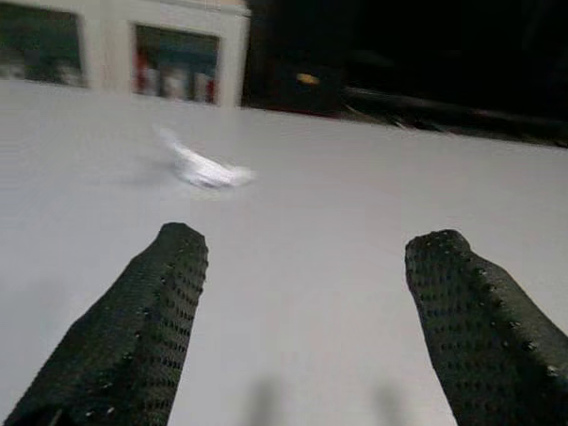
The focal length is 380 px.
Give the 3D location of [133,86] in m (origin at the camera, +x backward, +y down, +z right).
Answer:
(-1.038, -0.347, -0.413)

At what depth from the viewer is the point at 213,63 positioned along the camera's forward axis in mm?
1108

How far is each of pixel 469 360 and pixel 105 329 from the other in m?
0.066

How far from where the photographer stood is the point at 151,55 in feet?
3.524

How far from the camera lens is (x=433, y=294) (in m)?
0.090

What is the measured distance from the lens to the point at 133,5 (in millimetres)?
940

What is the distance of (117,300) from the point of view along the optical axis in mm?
66

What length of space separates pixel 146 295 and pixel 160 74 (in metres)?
1.167

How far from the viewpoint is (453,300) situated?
8.0 centimetres

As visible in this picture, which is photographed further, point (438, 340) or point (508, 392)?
point (438, 340)

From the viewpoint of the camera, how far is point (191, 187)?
379 mm

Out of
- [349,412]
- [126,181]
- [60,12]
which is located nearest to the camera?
[349,412]

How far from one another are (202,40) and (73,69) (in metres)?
0.384

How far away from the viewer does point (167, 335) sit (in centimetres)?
7.1

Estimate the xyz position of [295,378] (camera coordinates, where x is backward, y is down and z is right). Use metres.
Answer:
(-0.199, 0.086, 0.006)

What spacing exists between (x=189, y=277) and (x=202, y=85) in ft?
3.765

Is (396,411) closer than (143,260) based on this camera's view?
No

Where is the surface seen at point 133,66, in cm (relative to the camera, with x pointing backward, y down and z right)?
(-101.4, -39.2, -40.4)

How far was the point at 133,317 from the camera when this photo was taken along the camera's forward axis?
6.3cm

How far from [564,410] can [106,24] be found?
113.9 centimetres

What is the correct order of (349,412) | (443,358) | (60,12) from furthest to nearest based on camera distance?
(60,12) → (349,412) → (443,358)

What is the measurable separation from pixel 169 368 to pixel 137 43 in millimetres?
1108

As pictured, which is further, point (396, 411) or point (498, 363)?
point (396, 411)
